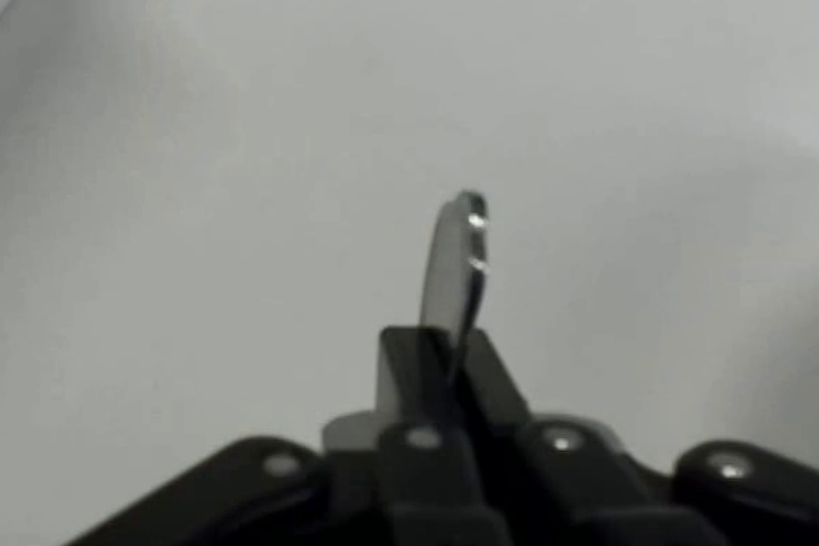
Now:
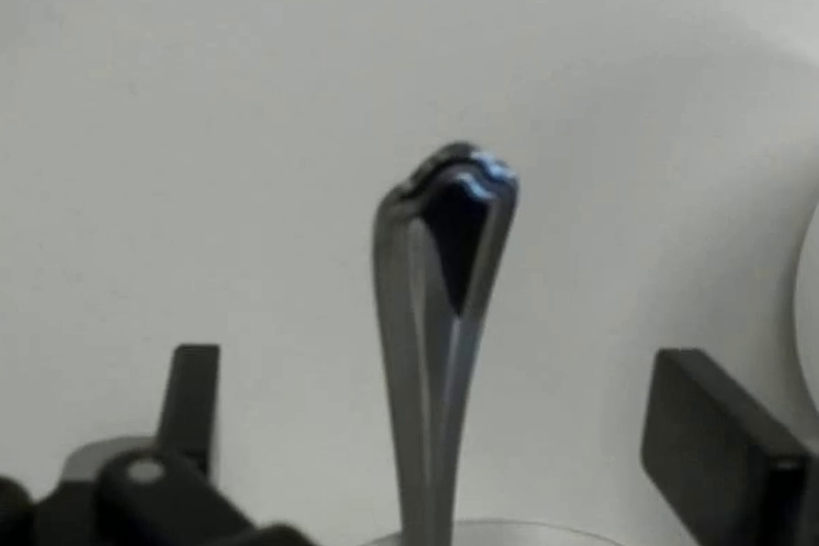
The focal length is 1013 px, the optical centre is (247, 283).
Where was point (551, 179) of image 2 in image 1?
[614, 294]
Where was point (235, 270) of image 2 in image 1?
[328, 396]
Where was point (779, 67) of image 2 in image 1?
out of view
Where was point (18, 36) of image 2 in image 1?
[131, 211]
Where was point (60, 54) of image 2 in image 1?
[166, 223]
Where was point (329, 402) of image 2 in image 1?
hidden
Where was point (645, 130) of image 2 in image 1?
[701, 243]
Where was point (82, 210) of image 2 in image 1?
[192, 353]
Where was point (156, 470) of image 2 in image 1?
on the gripper
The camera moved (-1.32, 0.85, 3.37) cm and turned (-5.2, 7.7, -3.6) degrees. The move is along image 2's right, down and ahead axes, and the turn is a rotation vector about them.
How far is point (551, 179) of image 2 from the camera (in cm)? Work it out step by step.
Same point in image 1: (614, 294)
Lens distortion: small
Corrected for the turn = (614, 294) rotated by (5.2, -7.7, 3.6) degrees = (468, 221)
Disparity in x = 468 - 551 = -83 px
Pixels from centre = 468 - 247 = 221 px
Depth = (focal length * move right - pixels from centre * move ahead) / disparity = (1013 * (-1.32) - 221 * 3.37) / (-83) = (-1337.16 - 744.77) / (-83) = -2081.93 / (-83) = 25.1 cm
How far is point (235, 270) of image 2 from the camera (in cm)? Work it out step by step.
Same point in image 1: (328, 396)
Lens distortion: small
Corrected for the turn = (328, 396) rotated by (5.2, -7.7, 3.6) degrees = (187, 304)
Disparity in x = 187 - 235 = -48 px
Pixels from centre = 187 - 247 = -60 px
Depth = (focal length * move right - pixels from centre * move ahead) / disparity = (1013 * (-1.32) - (-60) * 3.37) / (-48) = (-1337.16 - (-202.2)) / (-48) = -1134.96 / (-48) = 23.6 cm
